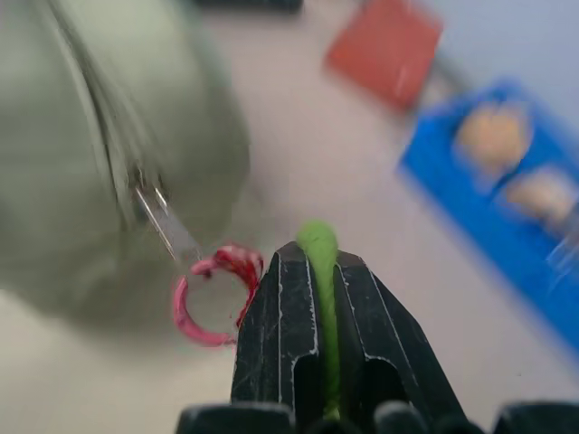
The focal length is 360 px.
how much further is the spot at pixel (99,352) than the spot at pixel (321,393) from the cam
(Unit: mm) Answer in a sentence.
Relative to the camera, the spot at pixel (99,352) is deeper than the spot at pixel (321,393) by 127 mm.
how much further is the green plush keychain @ (317,252) than the spot at pixel (365,371) from the cam
(Unit: mm) Answer in a sentence.
Relative to the camera, the green plush keychain @ (317,252) is deeper than the spot at pixel (365,371) by 20 mm.
How far into the scene is the spot at pixel (397,303), counting from the camera (mm)? Answer in a sentence.
Relative to the camera, the spot at pixel (397,303) sits at a depth of 68 mm.
Check whether the distance from the camera to the spot at pixel (428,356) exceeds 40 mm. Write 1 for yes and 0 for no.
1
i need the depth for the spot at pixel (352,336)
(Unit: mm) Answer in a sentence.
The distance between the lens and the spot at pixel (352,336) is 63 mm.
Tell me how far into the scene the spot at pixel (345,268) sits, measured from the camera. (Unit: mm) Answer in a sentence.
The camera depth at the spot at pixel (345,268) is 76 mm.
Give an estimate of the distance between the green plush keychain @ (317,252) and the spot at pixel (99,352). (Unit: mm) Answer in a sentence.
The green plush keychain @ (317,252) and the spot at pixel (99,352) are 165 mm apart.
